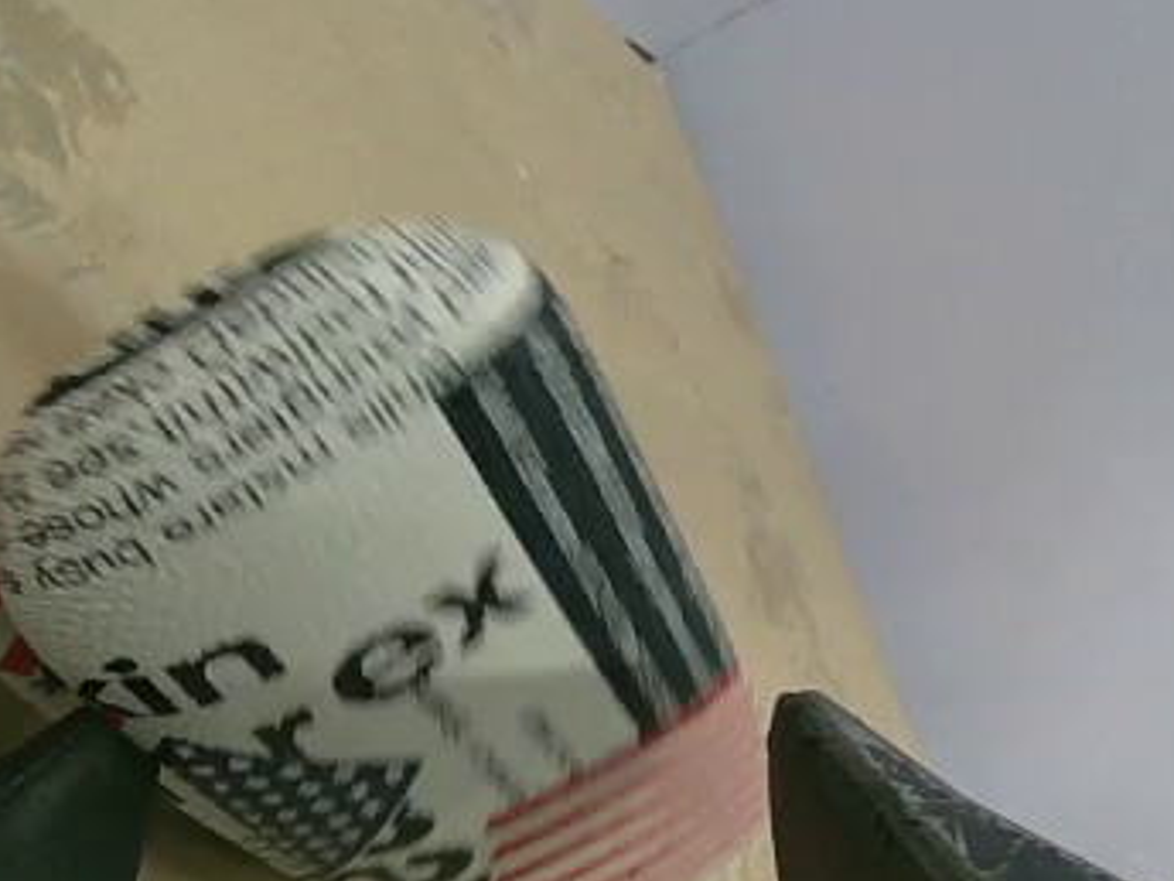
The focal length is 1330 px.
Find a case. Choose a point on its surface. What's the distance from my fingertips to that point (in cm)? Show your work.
Where the fingertips would meet: pixel (458, 720), depth ≈ 14.8 cm
Case: pixel (349, 571), depth ≈ 11.9 cm
Ahead = object depth − fingertip depth = 11.9 − 14.8 = -2.9 cm
Right of the fingertips ≈ -0.8 cm
Down from the fingertips ≈ -1.8 cm
Total distance = √(ahead² + right² + down²) = √((-2.9)² + (-0.8)² + (-1.8)²) = 3.5 cm
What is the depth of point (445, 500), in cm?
11.8
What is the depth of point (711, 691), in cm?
14.6
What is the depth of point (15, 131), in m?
0.23
